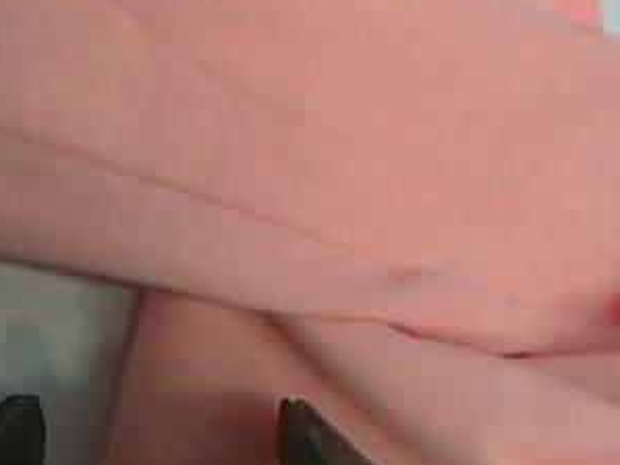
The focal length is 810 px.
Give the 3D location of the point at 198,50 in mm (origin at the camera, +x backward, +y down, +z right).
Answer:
(-127, -28, -18)

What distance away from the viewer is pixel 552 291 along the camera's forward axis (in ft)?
0.659

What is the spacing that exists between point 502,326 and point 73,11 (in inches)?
4.47

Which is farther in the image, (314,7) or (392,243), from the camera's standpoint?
(392,243)

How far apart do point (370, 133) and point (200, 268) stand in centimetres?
4.1

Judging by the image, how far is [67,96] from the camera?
0.116 m

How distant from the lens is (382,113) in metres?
0.150

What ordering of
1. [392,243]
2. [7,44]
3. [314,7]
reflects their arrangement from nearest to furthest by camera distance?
[7,44], [314,7], [392,243]

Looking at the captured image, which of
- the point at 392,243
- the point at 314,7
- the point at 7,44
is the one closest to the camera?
the point at 7,44

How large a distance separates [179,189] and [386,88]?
45 mm

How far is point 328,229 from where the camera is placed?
0.147m

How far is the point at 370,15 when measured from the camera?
144 millimetres

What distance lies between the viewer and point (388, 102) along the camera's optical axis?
0.495 feet

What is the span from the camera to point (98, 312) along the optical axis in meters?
0.153

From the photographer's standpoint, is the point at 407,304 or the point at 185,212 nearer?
the point at 185,212

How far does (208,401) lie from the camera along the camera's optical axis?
147 mm

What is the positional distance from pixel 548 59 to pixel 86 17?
0.102m

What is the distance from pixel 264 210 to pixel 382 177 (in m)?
0.027

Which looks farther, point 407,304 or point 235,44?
point 407,304

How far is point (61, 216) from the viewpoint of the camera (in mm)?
120

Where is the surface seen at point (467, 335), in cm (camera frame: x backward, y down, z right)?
(-17.2, 2.2, 3.2)

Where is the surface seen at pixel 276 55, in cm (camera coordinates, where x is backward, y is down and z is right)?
(-13.5, -2.9, -0.6)

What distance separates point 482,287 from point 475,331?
11 mm
